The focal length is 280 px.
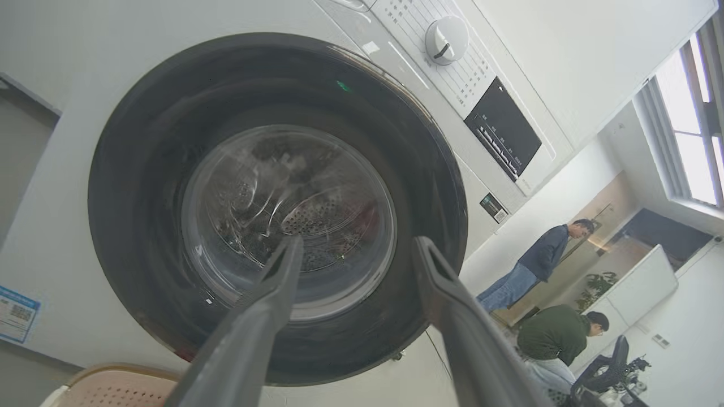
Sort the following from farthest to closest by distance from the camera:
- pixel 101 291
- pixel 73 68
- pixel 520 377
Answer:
pixel 101 291 → pixel 73 68 → pixel 520 377

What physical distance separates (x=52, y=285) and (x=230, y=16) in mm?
380

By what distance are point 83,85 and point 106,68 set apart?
28mm

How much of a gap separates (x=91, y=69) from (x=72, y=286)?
10.23 inches

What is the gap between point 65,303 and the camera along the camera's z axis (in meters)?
0.332

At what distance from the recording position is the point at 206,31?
0.273 m

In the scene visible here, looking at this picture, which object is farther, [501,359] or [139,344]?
[139,344]

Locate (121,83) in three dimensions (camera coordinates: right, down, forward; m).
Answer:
(-0.241, -0.137, 0.265)

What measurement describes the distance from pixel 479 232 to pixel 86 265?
537 mm

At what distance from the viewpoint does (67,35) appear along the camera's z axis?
0.242 meters

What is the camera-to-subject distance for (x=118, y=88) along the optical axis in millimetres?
266

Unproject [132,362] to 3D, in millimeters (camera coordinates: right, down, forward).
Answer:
(-336, 207, 390)

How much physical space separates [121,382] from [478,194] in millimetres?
597

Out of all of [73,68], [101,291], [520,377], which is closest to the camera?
[520,377]

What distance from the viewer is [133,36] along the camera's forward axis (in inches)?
10.10

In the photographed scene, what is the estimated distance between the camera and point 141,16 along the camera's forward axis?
254 millimetres

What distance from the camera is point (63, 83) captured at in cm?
25.1

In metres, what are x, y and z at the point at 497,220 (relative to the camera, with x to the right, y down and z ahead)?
(0.215, 0.002, 0.442)

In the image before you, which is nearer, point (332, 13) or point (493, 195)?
point (332, 13)

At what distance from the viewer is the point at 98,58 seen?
0.829 feet

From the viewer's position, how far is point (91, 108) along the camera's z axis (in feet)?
0.867

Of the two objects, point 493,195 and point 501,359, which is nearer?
point 501,359

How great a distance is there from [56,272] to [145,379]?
0.202 m
